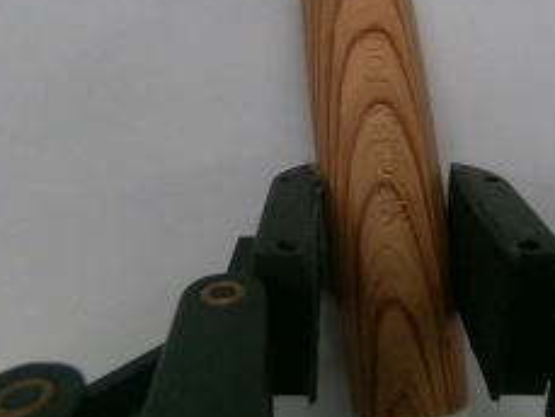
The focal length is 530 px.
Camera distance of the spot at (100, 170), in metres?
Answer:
~0.115 metres
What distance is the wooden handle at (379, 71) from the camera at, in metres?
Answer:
~0.084 metres
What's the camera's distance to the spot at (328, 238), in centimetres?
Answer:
~9.0 centimetres
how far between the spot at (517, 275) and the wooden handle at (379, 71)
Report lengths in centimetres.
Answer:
~3.9 centimetres
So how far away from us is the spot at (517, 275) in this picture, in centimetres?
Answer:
~6.6 centimetres
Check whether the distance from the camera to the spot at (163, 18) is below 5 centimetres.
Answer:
no
